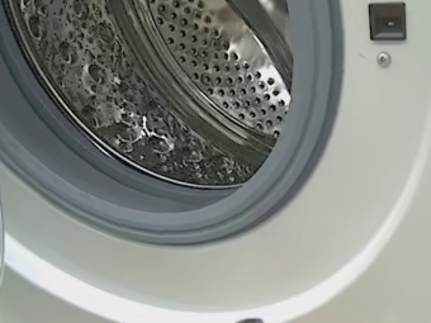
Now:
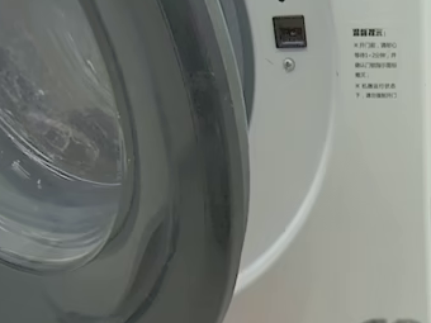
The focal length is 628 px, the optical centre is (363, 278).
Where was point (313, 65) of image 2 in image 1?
[413, 61]
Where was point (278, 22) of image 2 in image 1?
[374, 10]
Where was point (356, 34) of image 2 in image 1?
out of view
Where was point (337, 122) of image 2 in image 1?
out of view
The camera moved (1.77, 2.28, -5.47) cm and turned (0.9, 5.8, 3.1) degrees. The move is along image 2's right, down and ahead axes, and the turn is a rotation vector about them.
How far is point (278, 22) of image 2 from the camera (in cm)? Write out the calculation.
Match in image 1: (374, 10)
Lens distortion: small
Without the rotation = (374, 10) rotated by (-0.9, -5.8, -3.1) degrees = (296, 22)
Disparity in x = 296 − 278 = 18 px
Pixels from centre = 296 − 363 = -67 px
Depth = (focal length × move right − pixels from centre × move ahead) ÷ disparity = (628 × 1.77 − (-67) × (-5.47)) ÷ 18 = (1111.56 − 366.49) ÷ 18 = 745.07 ÷ 18 = 41.4 cm
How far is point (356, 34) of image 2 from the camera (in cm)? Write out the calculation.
Match in image 1: out of view, so can't triangulate
Estimated depth ≈ 38.4 cm
